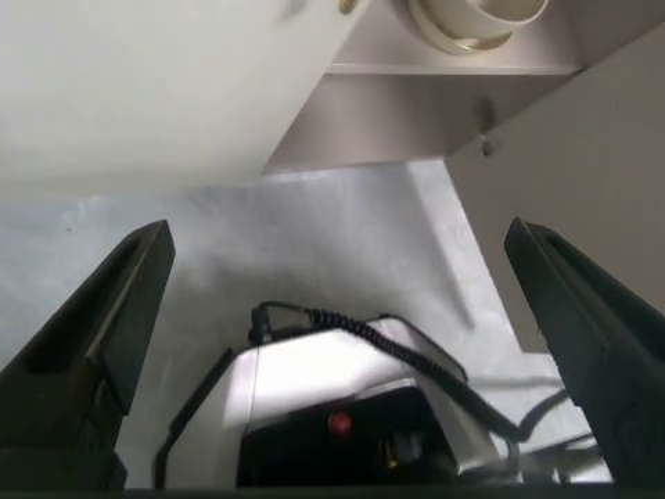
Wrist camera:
the point at x=369, y=187 depth:
37.7 inches.
real distance the point at x=227, y=215 to the point at x=369, y=187:
12.1 inches.
depth excess of the point at x=644, y=191 over the point at x=389, y=63:
3.9 inches.
the point at x=20, y=234 depth from viewpoint:
27.1 inches.
spatial distance the point at x=416, y=409 to the point at x=389, y=63:
18.0 inches.
